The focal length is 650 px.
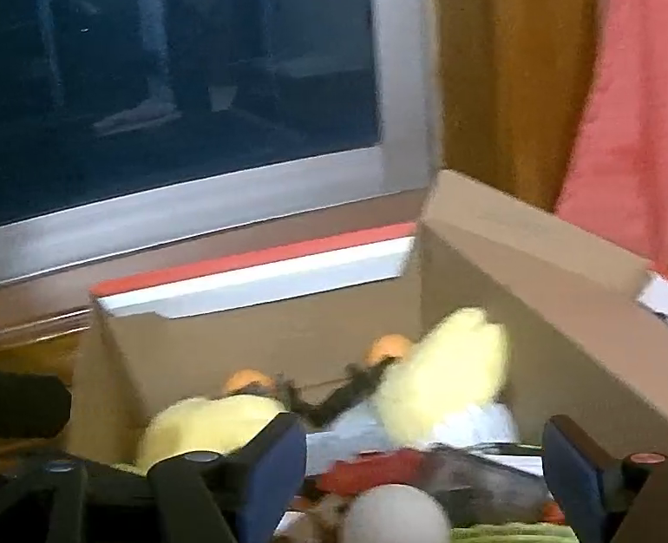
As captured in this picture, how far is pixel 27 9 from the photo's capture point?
447 millimetres

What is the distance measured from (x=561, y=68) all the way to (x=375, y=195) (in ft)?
0.670

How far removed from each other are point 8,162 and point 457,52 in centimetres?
39.1

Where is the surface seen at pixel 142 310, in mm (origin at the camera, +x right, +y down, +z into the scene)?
(-130, 26, 426)

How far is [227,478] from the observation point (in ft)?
0.323

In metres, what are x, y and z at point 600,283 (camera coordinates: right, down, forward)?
(0.223, 0.010, 0.511)

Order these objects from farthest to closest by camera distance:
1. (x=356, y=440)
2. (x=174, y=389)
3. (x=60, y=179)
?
(x=60, y=179) > (x=174, y=389) > (x=356, y=440)

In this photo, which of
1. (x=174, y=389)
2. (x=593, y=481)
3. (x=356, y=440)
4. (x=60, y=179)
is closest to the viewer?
(x=593, y=481)

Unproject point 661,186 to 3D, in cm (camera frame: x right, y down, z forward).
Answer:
(29.5, -7.8, 53.0)

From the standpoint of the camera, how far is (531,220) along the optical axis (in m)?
0.488

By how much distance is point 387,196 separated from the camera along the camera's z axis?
0.593 m

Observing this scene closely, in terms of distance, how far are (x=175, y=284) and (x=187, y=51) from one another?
0.669ft

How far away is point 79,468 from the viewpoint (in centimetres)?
8.9

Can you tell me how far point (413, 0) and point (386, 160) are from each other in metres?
0.148

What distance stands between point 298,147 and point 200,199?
9.7 centimetres

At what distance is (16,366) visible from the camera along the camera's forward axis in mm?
423

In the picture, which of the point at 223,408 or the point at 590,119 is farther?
the point at 590,119

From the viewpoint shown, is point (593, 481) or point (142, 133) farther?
point (142, 133)

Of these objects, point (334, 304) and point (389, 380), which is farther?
point (334, 304)

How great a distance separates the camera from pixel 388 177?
23.25 inches

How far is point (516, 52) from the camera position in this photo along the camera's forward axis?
1.552 feet

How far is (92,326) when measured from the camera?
1.221 ft

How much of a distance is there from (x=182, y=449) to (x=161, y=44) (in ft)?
1.054
